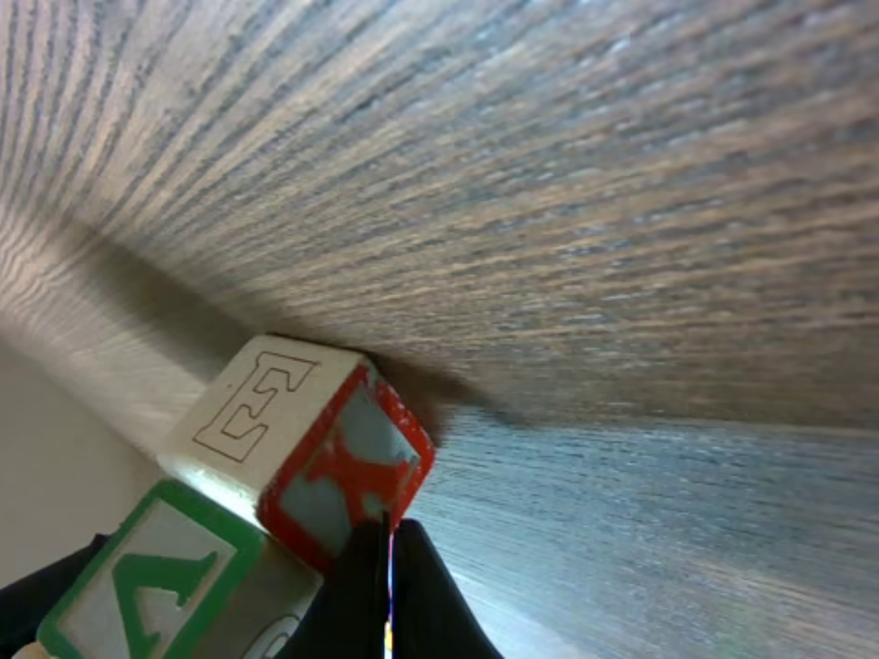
<question>The wooden letter cube at (299, 445) — how wide is it in reality? Answer in centimeters.</question>
<answer>Maybe 4.0 centimeters.</answer>
<question>How far away does the wooden letter cube at (299, 445) sit from the point where this was shot? Answer in centimeters.</question>
<answer>Looks like 8.7 centimeters.</answer>
